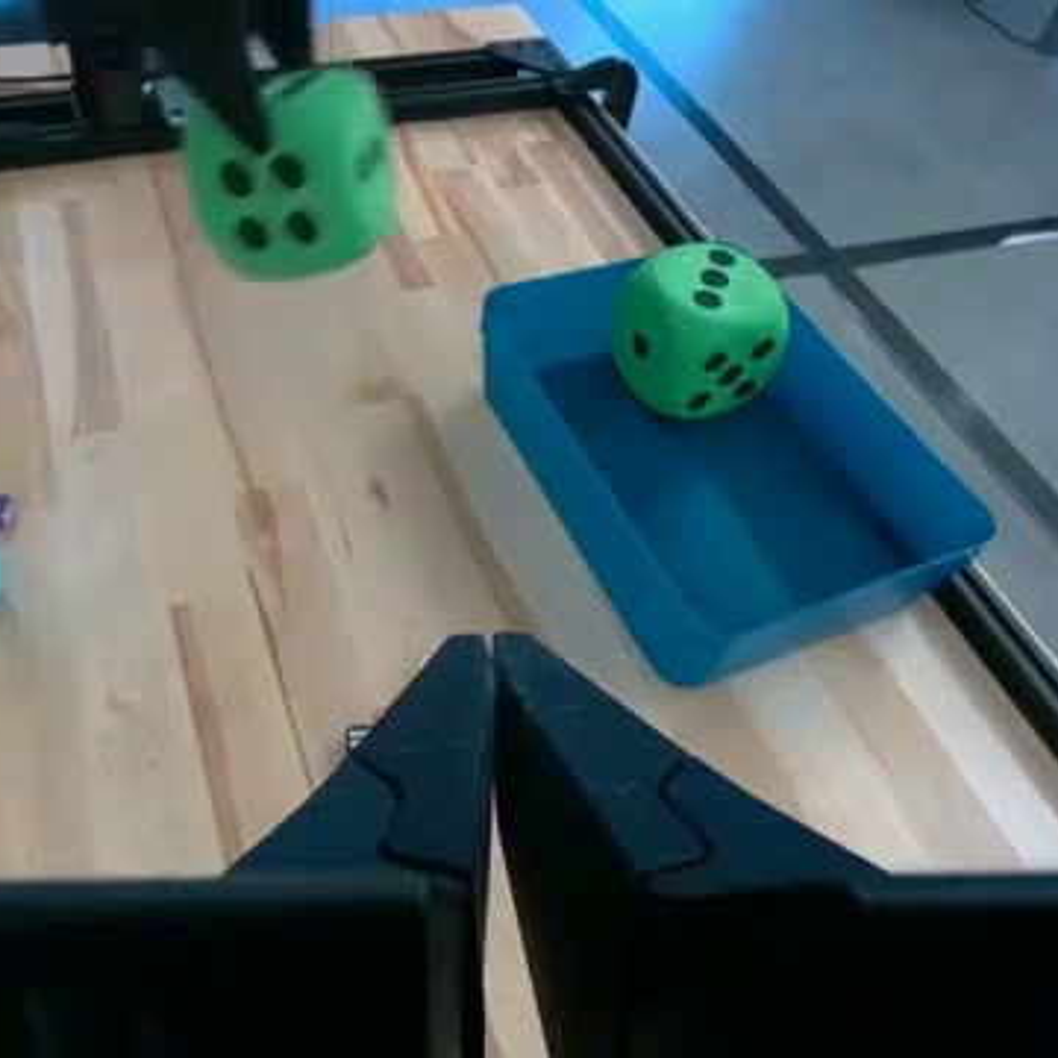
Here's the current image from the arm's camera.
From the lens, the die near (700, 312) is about 542 mm away.
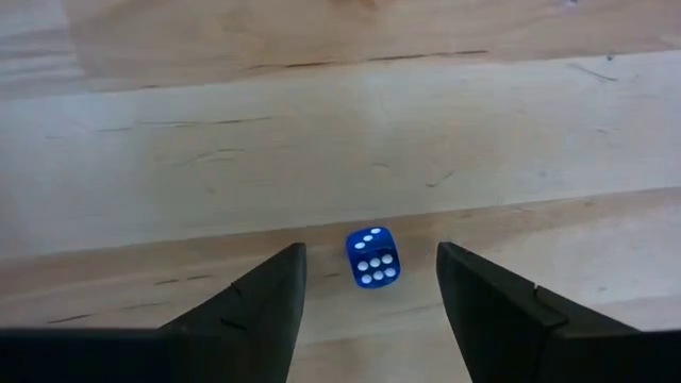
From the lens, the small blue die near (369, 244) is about 101 mm away.
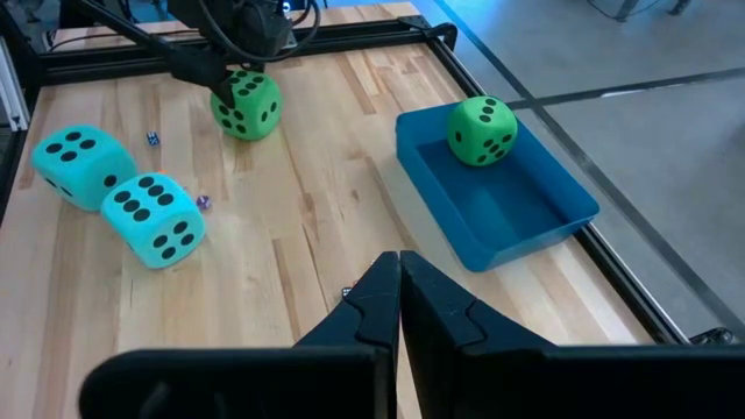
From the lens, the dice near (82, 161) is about 447 mm away.
